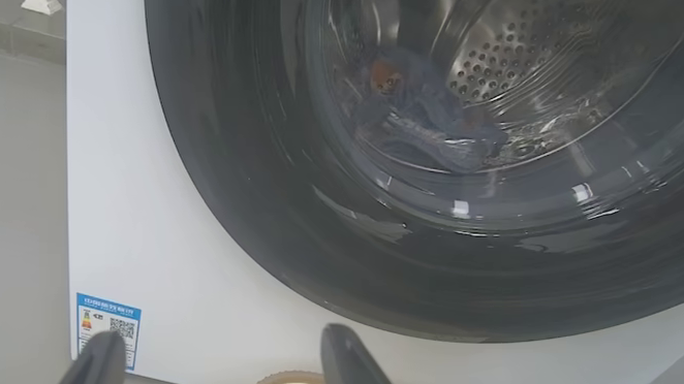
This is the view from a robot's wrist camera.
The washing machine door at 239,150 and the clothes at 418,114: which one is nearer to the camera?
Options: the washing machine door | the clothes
the washing machine door
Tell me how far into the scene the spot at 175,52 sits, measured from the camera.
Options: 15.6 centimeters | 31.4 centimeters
31.4 centimeters
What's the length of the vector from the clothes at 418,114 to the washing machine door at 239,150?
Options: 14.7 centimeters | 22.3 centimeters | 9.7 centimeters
22.3 centimeters
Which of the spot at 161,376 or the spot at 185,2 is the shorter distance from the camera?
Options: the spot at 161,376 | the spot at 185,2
the spot at 185,2
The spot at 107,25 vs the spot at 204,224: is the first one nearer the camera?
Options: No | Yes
Yes
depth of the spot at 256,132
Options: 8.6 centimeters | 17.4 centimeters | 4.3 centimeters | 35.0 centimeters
35.0 centimeters
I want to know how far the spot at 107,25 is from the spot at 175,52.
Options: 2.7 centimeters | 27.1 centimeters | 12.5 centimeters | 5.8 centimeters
5.8 centimeters
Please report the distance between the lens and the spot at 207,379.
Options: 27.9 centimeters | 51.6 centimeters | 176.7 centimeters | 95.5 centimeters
51.6 centimeters
